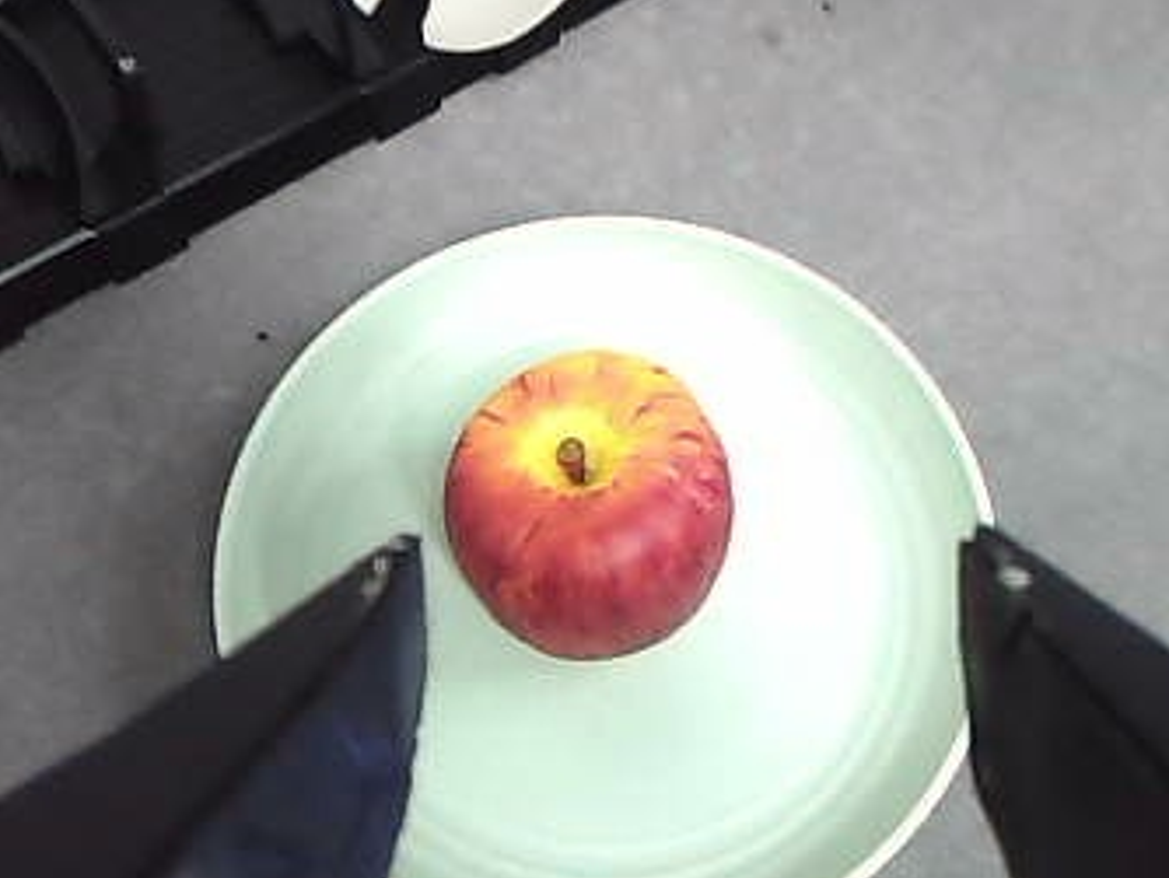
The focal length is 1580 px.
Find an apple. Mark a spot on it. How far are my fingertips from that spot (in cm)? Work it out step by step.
Where the fingertips would meet: at (693, 584), depth ≈ 13.3 cm
Apple: at (589, 501), depth ≈ 36.4 cm
Forward = object depth - fingertip depth = 36.4 - 13.3 = 23.1 cm
Right of the fingertips ≈ -2.4 cm
Down from the fingertips ≈ 2.8 cm
Total distance = √(forward² + right² + down²) = √(23.1² + (-2.4)² + 2.8²) = 23.4 cm
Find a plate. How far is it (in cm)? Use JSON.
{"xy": [810, 718], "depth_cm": 40.7}
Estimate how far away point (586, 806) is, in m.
0.392
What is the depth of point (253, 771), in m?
0.095
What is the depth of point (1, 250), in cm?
44.5
